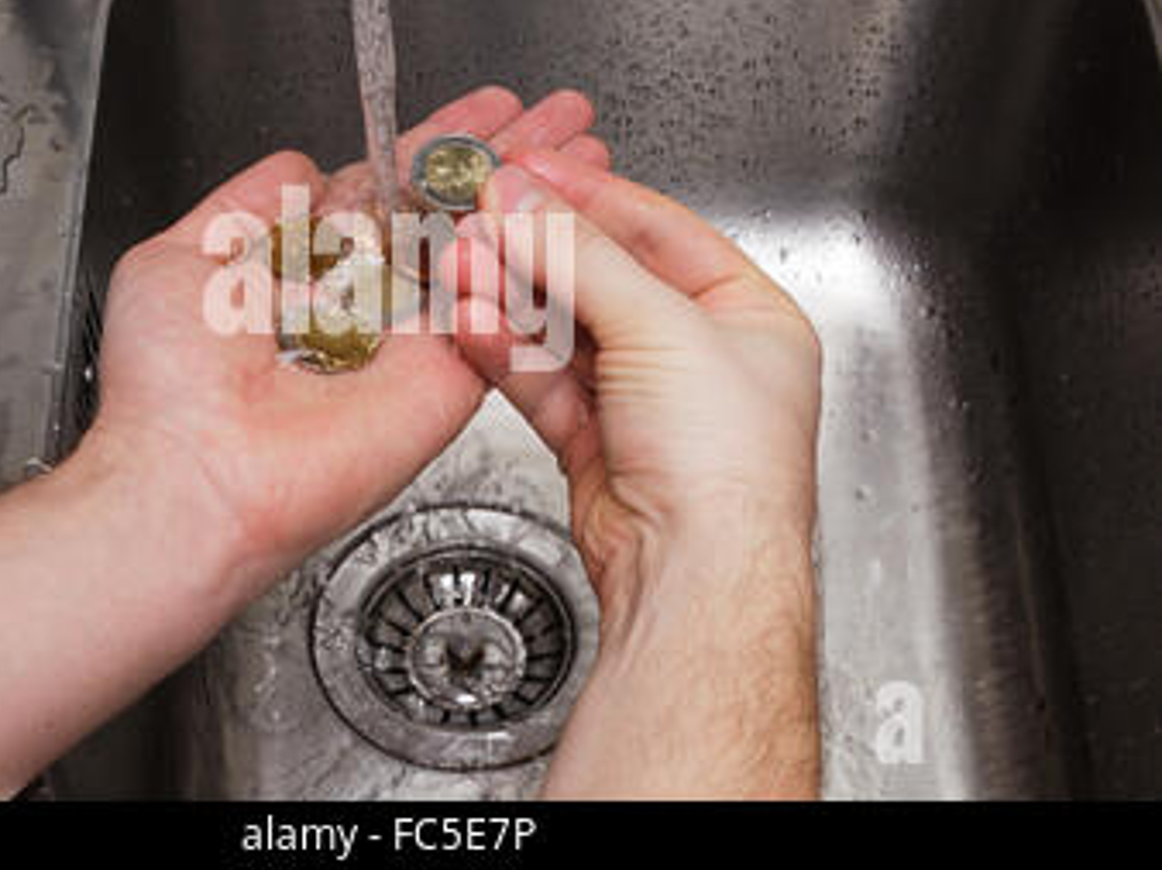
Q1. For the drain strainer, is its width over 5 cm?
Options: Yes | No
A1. Yes

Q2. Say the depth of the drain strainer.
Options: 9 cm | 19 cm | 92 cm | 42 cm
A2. 92 cm

